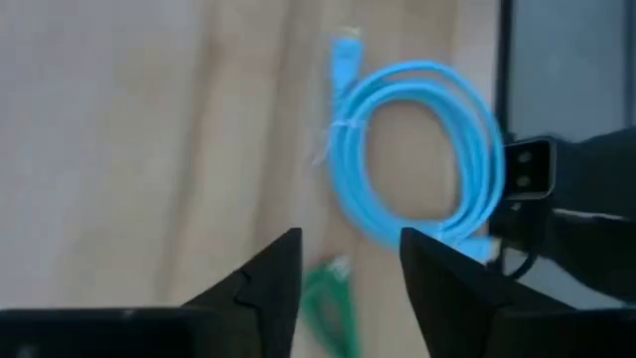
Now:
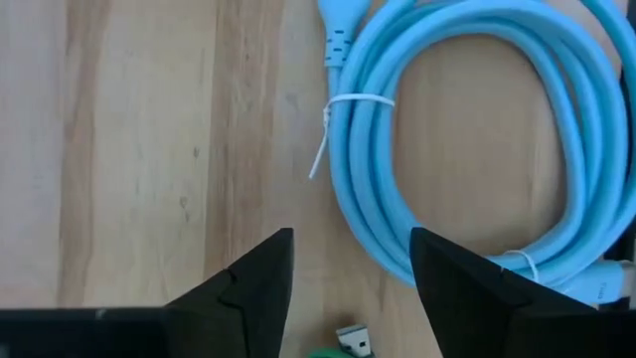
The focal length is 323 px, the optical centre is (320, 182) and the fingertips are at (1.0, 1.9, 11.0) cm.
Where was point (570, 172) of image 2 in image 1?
[461, 180]
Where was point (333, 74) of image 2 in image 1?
[334, 109]
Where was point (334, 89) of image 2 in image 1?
[334, 118]
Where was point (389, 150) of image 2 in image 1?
[364, 159]
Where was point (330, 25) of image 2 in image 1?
[335, 85]
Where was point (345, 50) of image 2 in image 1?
[341, 99]
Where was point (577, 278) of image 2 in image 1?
[466, 241]
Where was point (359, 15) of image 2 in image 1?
[350, 81]
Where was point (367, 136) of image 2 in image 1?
[352, 150]
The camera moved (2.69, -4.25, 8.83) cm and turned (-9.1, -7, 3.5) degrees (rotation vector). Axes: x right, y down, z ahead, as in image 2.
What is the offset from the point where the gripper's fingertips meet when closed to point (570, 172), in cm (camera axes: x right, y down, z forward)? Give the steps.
In image 1: (461, 180)
Lens distortion: small
With the camera's turn undone = (461, 180) rotated by (9.1, 7, -3.5) degrees = (512, 116)
Parallax in x = 512 - 570 = -58 px
Pixels from centre = 512 - 320 = 192 px
Depth = (focal length * move right - pixels from centre * move ahead) / parallax = (323 * 2.69 - 192 * 8.83) / (-58) = (868.87 - 1695.36) / (-58) = -826.49 / (-58) = 14.2 cm
Right of the camera ≈ 11.2 cm
Down from the camera ≈ -0.4 cm
Offset = (right, down, depth) - fingertips = (11.2, -0.4, 14.2) - (1.0, 1.9, 11.0) = (10.2, -2.3, 3.2) cm
Between the fingers? no
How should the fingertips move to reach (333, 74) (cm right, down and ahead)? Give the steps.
In image 1: (334, 109)
Lens distortion: small
With the camera's turn undone = (334, 109) rotated by (9.1, 7, -3.5) degrees = (369, 49)
Parallax in x = 369 - 333 = 36 px
Pixels from centre = 369 - 320 = 49 px
Depth = (focal length * move right - pixels from centre * move ahead) / parallax = (323 * 2.69 - 49 * 8.83) / 36 = (868.87 - 432.67) / 36 = 436.2 / 36 = 12.1 cm
Right of the camera = (x - centre x) * depth / focal length = (333 - 320) * 12.1 / 323 = 0.5 cm
Down from the camera = (y - centre y) * depth / focal length = (74 - 182) * 12.1 / 323 = -4.0 cm
Offset = (right, down, depth) - fingertips = (0.5, -4.0, 12.1) - (1.0, 1.9, 11.0) = (-0.5, -5.9, 1.1) cm
Between the fingers? no
